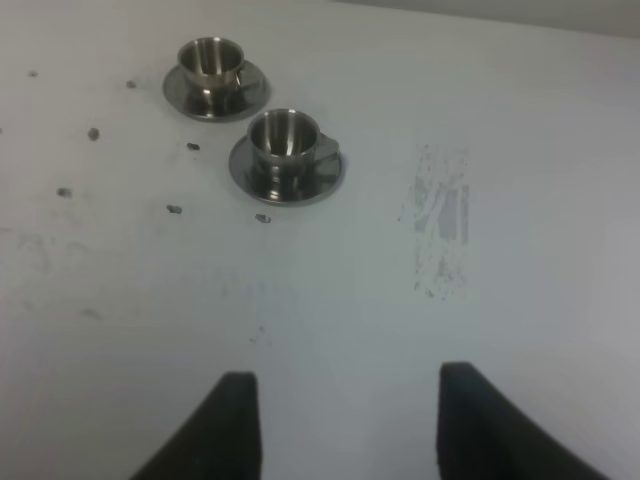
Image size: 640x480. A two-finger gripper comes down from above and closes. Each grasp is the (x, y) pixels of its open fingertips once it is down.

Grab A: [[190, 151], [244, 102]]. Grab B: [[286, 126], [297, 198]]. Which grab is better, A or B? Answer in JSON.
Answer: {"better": "B", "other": "misses"}

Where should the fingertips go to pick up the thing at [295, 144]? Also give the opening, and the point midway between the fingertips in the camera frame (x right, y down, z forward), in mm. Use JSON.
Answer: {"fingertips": [[227, 167], [335, 178]], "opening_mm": 90, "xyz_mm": [-30, -58, 494]}

